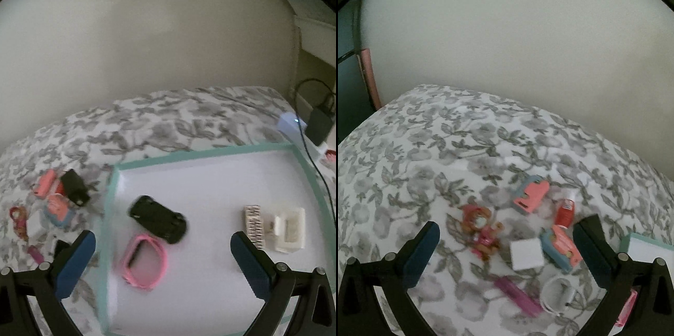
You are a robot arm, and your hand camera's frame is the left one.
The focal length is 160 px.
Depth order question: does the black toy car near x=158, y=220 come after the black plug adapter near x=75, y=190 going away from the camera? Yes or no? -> no
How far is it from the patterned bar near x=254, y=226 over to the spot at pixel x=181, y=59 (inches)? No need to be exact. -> 18 inches
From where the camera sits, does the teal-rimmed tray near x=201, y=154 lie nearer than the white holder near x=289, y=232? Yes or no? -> no
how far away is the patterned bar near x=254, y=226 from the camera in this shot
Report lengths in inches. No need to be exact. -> 6 inches
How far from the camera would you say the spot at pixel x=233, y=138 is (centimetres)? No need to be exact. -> 27 centimetres
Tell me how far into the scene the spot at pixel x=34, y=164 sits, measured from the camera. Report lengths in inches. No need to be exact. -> 14 inches
